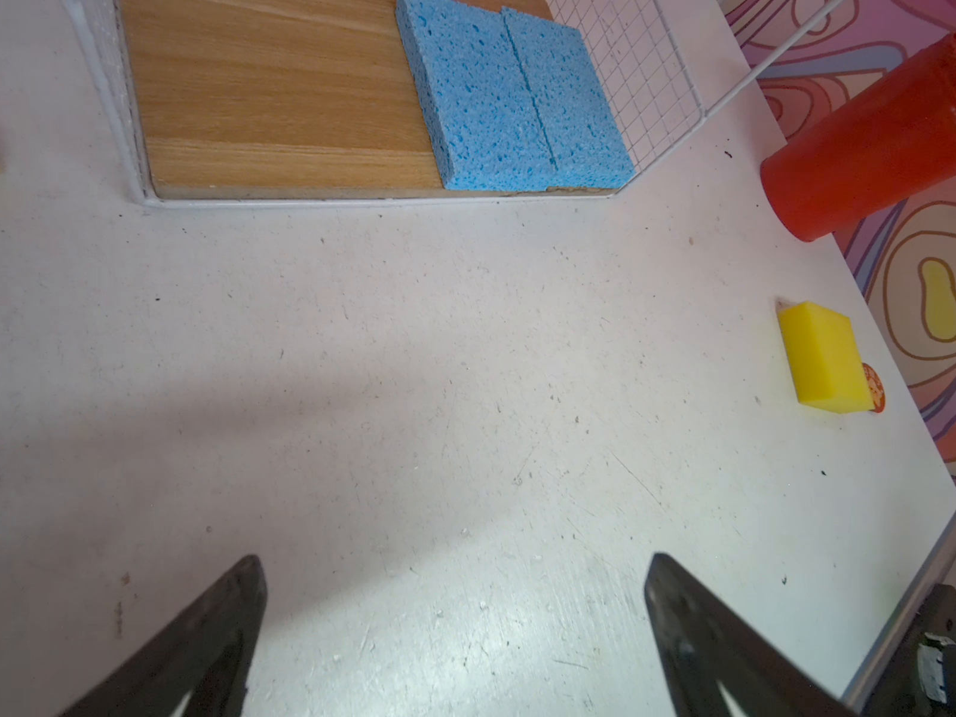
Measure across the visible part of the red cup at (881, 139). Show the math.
Physical size ≈ 10.3 cm
Edges: (858, 95), (911, 195)
Size in pixels = √((911 - 858)² + (195 - 95)²) = 113 px
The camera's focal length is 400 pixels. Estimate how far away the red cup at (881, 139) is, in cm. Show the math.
Depth = focal length · physical size / size in pixels = 400 · 10.3 / 113 = 36.5 cm
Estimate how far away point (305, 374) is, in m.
0.177
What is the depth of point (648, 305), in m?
0.299
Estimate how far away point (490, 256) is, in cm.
24.4
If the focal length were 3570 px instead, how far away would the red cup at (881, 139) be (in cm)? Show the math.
Depth = focal length · physical size / size in pixels = 3570 · 10.3 / 113 = 325.4 cm
